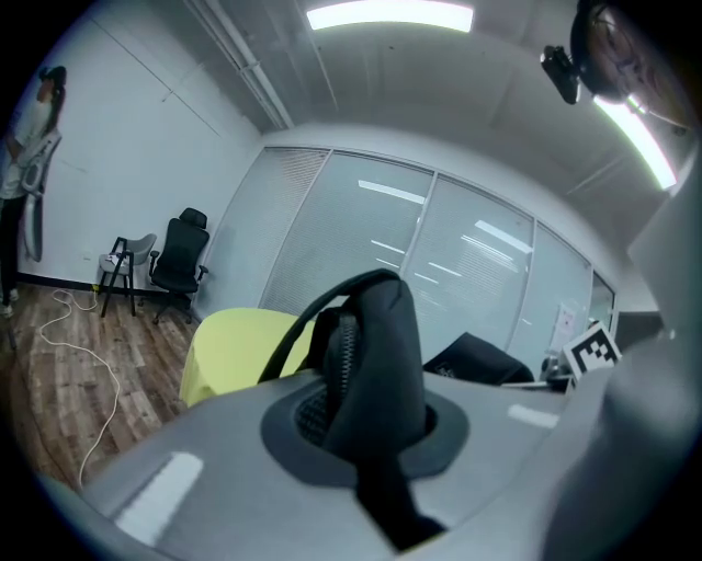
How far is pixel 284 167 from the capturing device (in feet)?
5.411

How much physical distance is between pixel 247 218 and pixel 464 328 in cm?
239.8

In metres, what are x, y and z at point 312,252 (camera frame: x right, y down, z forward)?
(-0.360, -0.247, 1.431)

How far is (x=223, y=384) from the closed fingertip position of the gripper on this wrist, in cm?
48.5

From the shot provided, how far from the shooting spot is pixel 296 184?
157.2cm

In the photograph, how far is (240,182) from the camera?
69.36 inches

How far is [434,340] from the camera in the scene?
3.830ft

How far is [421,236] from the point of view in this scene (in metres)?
1.288

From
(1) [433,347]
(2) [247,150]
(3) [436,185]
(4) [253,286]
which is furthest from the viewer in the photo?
(2) [247,150]

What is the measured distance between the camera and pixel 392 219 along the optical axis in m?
1.351

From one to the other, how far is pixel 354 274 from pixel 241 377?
3.474ft

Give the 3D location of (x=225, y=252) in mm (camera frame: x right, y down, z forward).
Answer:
(-1478, -324, 1634)

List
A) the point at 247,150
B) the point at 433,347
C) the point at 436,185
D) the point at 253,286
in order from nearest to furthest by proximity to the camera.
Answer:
the point at 433,347 → the point at 436,185 → the point at 253,286 → the point at 247,150

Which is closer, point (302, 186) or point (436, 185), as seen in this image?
point (436, 185)

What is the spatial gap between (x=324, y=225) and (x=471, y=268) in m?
1.321

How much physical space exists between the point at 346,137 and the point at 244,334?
2138 mm

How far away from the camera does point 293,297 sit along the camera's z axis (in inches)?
55.30

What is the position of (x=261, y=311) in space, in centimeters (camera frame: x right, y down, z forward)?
(-61.8, 21.4, 103.2)

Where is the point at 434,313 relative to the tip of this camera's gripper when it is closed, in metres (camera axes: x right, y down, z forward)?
(0.630, 0.208, 1.083)

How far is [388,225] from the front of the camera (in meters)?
1.349

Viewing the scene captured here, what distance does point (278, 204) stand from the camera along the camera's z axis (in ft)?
5.170

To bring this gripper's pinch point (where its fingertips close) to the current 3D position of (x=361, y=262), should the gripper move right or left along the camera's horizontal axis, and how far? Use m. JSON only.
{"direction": "right", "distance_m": 0.064}

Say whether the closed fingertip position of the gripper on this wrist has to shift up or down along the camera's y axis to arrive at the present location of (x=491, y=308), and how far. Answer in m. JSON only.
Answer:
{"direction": "down", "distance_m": 0.179}

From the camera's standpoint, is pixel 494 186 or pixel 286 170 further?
pixel 286 170

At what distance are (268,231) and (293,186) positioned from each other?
55.5cm

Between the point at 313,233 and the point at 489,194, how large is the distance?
1742 mm

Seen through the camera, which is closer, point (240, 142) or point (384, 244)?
point (384, 244)
